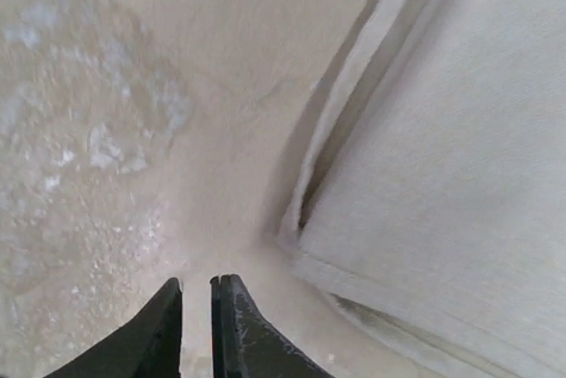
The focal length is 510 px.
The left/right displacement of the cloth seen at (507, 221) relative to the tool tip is 11.9 centimeters right.
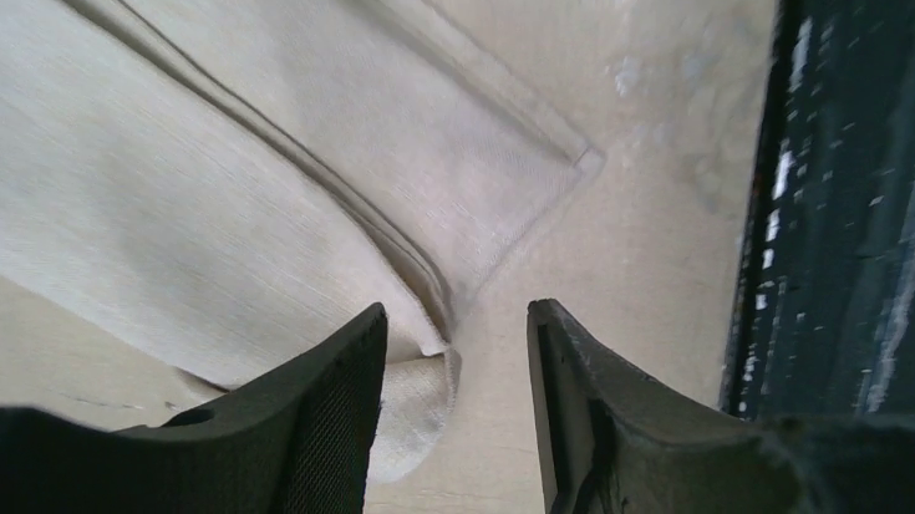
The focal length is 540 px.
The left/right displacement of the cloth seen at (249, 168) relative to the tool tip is 7.8 centimeters left.
